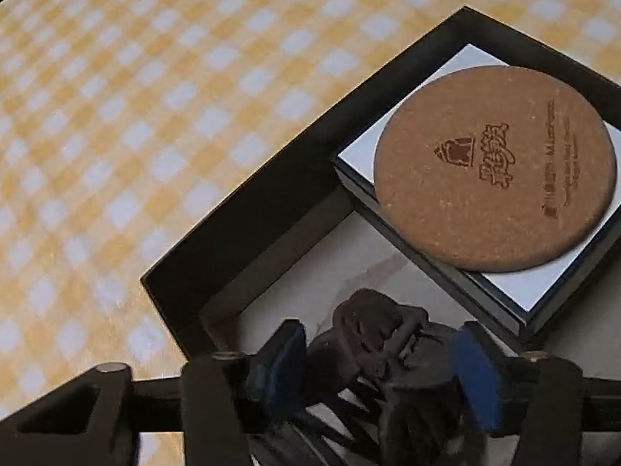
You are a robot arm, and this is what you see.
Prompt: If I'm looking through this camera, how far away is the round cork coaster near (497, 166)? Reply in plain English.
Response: The round cork coaster near (497, 166) lies at roughly 199 millimeters from the camera.

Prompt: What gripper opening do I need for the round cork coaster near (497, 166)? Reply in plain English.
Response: The breadth of the round cork coaster near (497, 166) is about 95 millimeters.

